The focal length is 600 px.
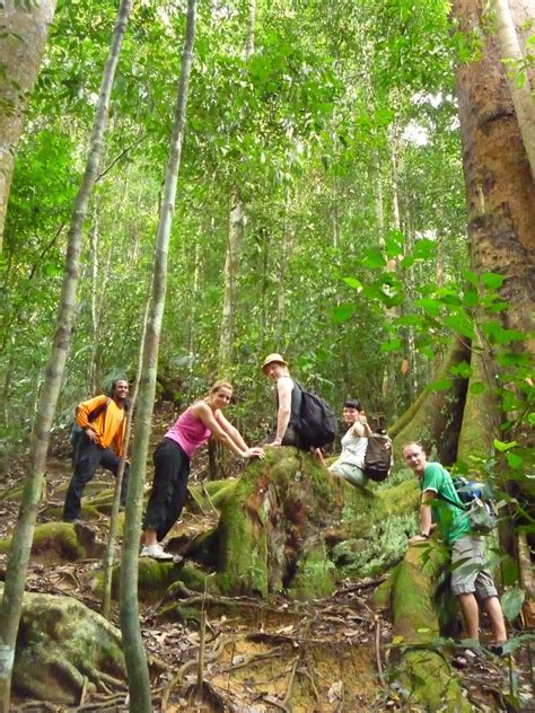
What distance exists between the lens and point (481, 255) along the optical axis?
721 centimetres

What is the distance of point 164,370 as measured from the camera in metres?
19.6

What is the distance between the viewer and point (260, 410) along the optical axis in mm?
12234

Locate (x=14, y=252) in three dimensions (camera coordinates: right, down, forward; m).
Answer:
(-3.79, -1.56, 8.95)

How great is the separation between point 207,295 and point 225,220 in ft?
10.9

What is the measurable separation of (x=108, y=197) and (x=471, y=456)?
48.4ft

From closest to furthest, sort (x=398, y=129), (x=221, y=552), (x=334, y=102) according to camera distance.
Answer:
(x=221, y=552)
(x=334, y=102)
(x=398, y=129)

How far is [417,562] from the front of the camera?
5074mm

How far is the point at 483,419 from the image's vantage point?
688 centimetres

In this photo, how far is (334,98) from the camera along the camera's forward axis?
22.1 feet

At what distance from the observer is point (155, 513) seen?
5426 millimetres

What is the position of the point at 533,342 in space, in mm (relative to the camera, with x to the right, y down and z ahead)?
(2717, -144, 6113)

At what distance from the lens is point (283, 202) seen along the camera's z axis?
11547 millimetres

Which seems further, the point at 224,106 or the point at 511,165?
the point at 511,165

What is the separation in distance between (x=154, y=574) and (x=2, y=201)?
3252 mm

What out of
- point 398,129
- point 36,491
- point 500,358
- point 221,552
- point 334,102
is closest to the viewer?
point 500,358

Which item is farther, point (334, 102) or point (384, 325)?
point (334, 102)

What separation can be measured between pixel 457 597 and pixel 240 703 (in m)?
2.12

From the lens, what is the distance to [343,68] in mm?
9727

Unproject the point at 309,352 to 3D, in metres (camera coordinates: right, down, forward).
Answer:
(0.86, -0.08, 12.16)

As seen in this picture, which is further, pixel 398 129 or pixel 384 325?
pixel 398 129

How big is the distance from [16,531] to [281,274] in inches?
365

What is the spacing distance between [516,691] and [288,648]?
8.09 ft
